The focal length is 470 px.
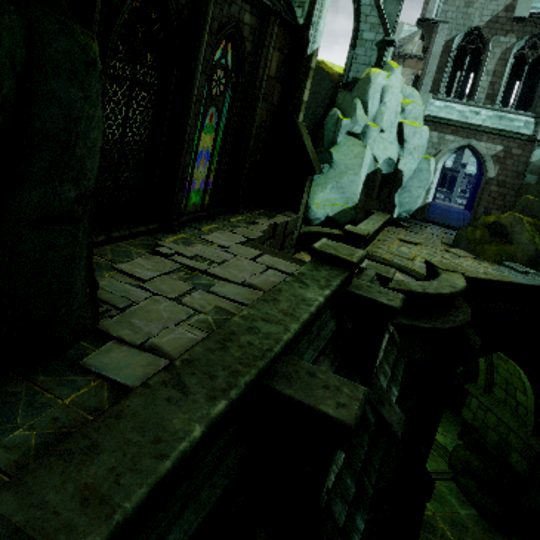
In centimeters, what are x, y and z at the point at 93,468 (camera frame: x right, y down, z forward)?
(-115, 125, 322)

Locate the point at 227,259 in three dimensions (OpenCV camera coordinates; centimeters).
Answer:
(-90, -25, 978)

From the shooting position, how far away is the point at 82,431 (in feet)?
11.4

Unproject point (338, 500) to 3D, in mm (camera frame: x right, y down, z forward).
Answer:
(898, 3078, 7060)

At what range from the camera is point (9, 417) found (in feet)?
14.5

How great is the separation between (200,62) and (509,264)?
18164 mm

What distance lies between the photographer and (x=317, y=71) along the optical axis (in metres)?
26.7

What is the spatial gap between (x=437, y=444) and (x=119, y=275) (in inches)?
731

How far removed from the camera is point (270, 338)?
18.0 ft

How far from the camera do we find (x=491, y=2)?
26206 mm

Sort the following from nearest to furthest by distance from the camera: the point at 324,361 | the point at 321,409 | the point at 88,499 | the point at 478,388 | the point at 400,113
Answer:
the point at 88,499 < the point at 321,409 < the point at 324,361 < the point at 478,388 < the point at 400,113

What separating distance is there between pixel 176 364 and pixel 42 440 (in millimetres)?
1282

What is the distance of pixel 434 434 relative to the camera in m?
15.5

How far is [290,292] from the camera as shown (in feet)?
22.8

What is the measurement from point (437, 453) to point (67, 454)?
21.3 m

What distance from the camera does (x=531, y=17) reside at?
2556 centimetres

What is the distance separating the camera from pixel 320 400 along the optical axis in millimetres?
5461

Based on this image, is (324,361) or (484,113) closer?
(324,361)

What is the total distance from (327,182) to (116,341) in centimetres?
1933

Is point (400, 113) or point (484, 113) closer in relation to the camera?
point (400, 113)

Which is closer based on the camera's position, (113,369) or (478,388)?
(113,369)

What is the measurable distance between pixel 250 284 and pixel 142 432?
16.9 ft

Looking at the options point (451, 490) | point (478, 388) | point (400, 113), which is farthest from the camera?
point (400, 113)
